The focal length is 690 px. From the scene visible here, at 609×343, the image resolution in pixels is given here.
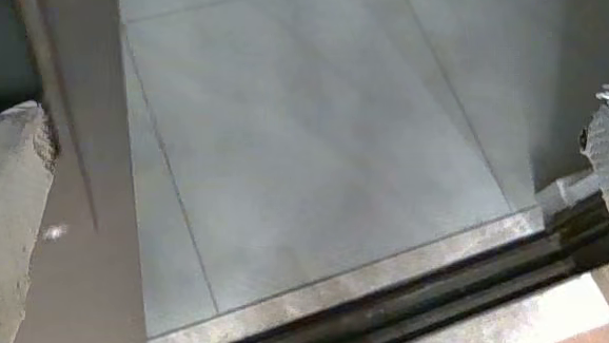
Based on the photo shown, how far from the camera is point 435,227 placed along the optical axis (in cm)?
133.8

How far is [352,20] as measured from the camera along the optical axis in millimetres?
1482

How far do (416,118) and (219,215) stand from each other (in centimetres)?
46.0

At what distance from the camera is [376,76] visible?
1443mm

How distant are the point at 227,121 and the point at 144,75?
18.4 cm

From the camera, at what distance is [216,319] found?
1.199 m

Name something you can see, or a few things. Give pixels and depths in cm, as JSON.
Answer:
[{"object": "dark floor track", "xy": [346, 318], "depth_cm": 120.2}]

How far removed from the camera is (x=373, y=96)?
1.424 metres

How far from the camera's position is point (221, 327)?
47.08 inches

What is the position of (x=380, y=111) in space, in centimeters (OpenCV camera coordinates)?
(15.0, -12.3, 141.5)

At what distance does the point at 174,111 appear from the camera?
1309 mm

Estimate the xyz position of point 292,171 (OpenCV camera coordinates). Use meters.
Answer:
(-0.028, -0.001, 1.323)

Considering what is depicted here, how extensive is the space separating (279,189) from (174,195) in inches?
7.80

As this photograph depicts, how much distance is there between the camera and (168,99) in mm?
1314

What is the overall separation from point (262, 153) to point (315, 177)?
11.1cm
